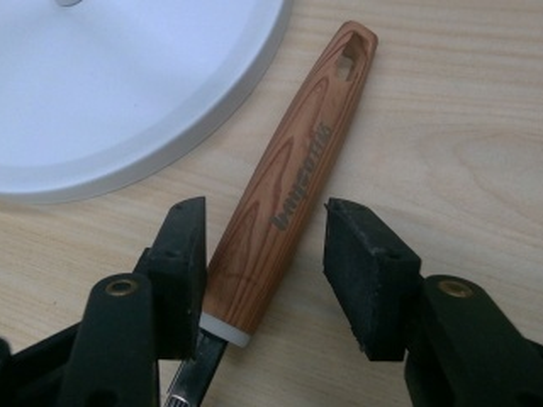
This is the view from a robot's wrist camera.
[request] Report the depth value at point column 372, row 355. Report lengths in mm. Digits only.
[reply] 77
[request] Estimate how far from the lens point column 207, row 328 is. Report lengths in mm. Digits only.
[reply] 91
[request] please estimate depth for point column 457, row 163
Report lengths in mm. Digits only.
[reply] 134
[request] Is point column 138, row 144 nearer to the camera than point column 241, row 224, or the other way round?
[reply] point column 241, row 224
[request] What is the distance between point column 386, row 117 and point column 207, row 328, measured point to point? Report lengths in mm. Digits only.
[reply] 100
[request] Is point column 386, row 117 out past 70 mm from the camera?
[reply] yes
